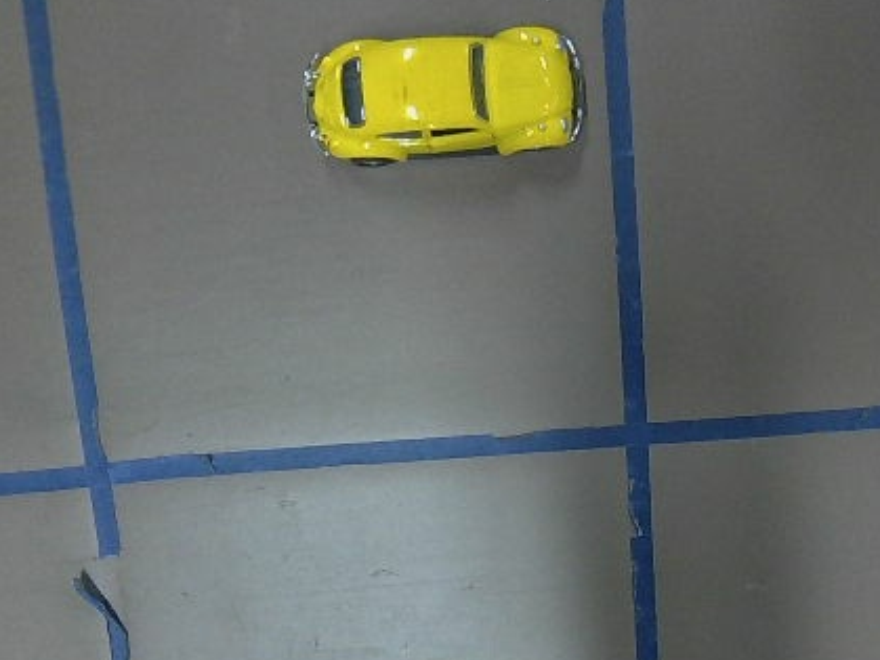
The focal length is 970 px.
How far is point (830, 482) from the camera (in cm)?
44.1
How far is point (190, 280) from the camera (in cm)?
42.4
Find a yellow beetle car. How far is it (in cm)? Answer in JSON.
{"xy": [387, 99], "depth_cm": 39.1}
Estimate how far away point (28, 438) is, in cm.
43.4
